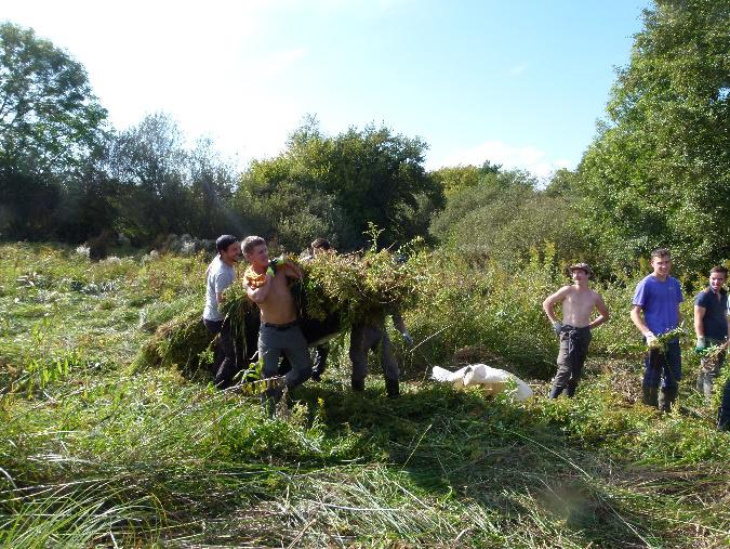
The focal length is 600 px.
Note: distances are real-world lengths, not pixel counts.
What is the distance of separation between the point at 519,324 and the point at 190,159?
54.8ft

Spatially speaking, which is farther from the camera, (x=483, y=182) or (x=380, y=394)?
(x=483, y=182)

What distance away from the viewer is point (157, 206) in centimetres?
2105

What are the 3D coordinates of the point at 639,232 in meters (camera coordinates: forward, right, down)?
(18.23, 8.41, -1.29)

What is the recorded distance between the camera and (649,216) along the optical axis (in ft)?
58.9

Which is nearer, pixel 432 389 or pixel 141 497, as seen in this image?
pixel 141 497

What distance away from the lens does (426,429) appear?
4.62 meters

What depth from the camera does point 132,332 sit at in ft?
28.8

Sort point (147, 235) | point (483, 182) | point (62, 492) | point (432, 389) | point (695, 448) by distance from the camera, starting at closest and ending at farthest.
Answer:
1. point (62, 492)
2. point (695, 448)
3. point (432, 389)
4. point (147, 235)
5. point (483, 182)

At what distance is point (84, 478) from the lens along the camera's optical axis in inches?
126

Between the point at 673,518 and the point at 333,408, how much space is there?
266cm

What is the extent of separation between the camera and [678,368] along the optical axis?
18.8ft

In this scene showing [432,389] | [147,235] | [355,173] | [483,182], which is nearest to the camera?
[432,389]

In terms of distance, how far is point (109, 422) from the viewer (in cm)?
378

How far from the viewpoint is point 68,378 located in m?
4.84

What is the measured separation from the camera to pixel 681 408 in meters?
5.82

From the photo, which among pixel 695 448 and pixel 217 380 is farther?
pixel 217 380

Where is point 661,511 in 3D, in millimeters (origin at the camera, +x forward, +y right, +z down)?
(3594, 1789, 1430)

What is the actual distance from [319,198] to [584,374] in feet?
54.7

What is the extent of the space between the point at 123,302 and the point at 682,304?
31.3 feet

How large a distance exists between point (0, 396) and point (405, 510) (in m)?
2.60

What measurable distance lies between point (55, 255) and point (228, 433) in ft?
46.3

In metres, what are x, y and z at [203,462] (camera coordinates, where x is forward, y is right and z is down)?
(3.54, -0.96, 1.12)
